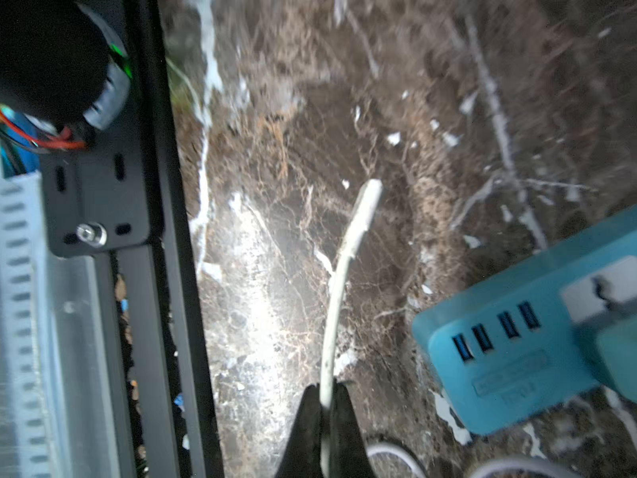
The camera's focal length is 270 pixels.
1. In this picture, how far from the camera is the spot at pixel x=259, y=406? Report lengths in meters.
0.161 m or so.
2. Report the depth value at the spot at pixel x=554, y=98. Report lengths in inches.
Around 5.9 in.
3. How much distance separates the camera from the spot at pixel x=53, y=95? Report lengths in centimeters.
Maybe 14.3 cm.
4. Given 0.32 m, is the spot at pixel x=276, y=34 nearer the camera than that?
yes
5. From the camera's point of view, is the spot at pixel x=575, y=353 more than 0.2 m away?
no
